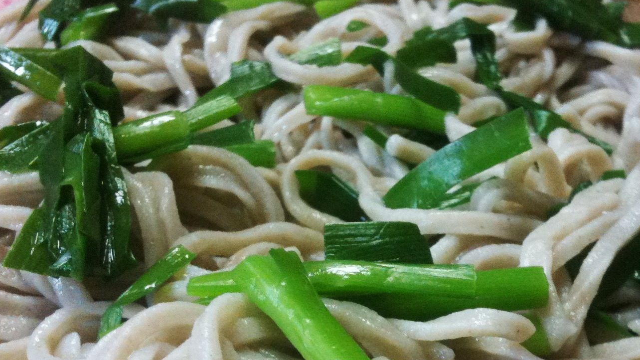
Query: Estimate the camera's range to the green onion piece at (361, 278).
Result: Around 0.135 metres
